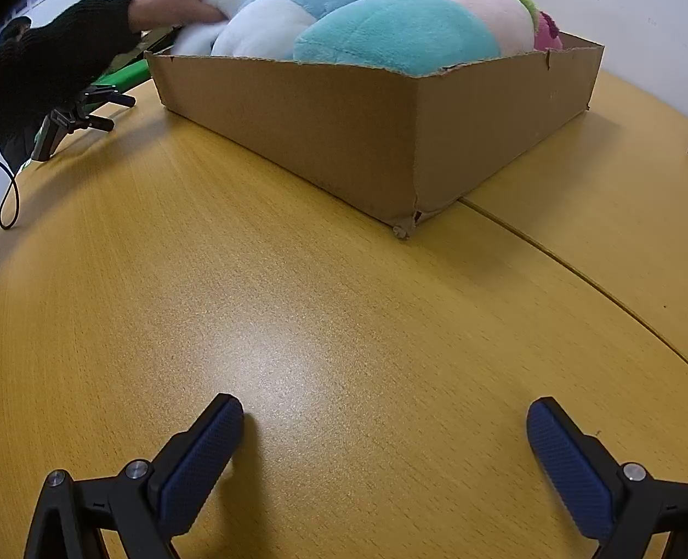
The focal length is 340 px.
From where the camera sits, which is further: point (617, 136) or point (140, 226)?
point (617, 136)

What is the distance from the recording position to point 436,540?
78 millimetres

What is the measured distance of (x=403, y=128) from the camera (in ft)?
0.382

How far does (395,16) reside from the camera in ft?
0.419

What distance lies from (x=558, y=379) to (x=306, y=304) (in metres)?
0.107

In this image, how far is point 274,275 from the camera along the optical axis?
0.505ft

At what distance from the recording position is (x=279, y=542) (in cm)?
8.2

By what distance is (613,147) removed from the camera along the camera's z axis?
0.744 feet

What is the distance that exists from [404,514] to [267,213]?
16.0 cm

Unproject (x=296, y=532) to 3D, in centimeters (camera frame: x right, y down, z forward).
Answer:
(-1.8, 7.9, 8.5)

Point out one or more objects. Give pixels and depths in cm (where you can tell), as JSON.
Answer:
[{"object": "yellow wood-grain desk", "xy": [327, 336], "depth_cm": 13.1}, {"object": "small black tripod", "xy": [74, 119]}, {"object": "shallow cardboard box", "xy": [381, 139], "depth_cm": 12.8}, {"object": "turquoise plush", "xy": [398, 32], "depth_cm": 12.8}]

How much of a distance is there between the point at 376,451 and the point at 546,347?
7.8 centimetres

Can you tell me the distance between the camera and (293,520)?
8.7 centimetres

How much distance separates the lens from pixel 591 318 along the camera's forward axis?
0.395 feet

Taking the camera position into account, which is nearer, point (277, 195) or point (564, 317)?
point (564, 317)

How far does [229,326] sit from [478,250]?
11.9cm

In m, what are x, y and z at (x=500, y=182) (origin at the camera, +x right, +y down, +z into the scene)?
(0.095, -0.062, 0.187)

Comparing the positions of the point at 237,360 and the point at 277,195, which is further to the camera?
the point at 277,195
